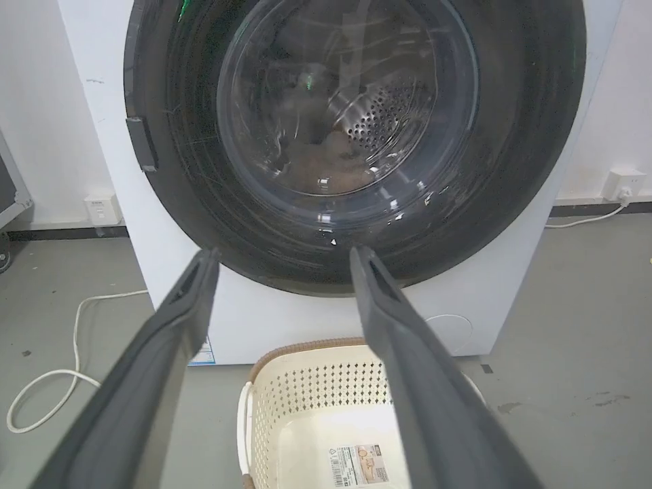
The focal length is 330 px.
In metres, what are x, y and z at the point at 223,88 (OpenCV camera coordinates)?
(-0.121, -0.185, 0.377)

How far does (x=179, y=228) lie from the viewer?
45.2 cm

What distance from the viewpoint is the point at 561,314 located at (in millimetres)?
804

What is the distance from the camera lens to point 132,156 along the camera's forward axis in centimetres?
38.9

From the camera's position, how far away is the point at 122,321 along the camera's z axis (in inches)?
29.54

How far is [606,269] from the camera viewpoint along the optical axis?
3.072ft

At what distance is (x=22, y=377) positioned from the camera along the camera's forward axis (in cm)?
61.6

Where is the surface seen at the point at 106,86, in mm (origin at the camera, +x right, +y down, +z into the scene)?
(-250, -182, 345)

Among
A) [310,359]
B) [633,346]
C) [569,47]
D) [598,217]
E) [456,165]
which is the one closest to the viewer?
[569,47]

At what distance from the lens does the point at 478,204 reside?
43.0cm

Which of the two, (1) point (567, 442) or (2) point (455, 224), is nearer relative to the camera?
(2) point (455, 224)

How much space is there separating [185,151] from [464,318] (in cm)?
52.6

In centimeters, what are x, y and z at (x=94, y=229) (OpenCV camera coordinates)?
(-79.2, -4.8, 104.9)

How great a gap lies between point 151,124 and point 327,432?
1.751 ft

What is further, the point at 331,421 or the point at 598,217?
the point at 598,217

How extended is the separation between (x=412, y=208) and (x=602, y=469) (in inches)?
19.81

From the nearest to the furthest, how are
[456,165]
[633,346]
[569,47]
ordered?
1. [569,47]
2. [456,165]
3. [633,346]

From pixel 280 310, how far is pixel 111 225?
80.6 centimetres

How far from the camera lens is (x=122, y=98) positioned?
35.3 cm

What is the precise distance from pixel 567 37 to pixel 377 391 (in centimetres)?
54.1

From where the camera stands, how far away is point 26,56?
0.747 meters

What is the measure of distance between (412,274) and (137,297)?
70.7cm

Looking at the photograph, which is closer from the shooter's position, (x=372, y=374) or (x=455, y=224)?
(x=455, y=224)
